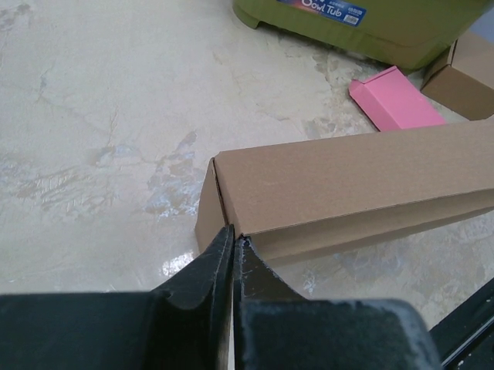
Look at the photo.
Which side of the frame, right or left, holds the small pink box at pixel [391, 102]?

Right.

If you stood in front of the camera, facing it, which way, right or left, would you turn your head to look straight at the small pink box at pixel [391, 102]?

Left.

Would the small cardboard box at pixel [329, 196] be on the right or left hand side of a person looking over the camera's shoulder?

Right.

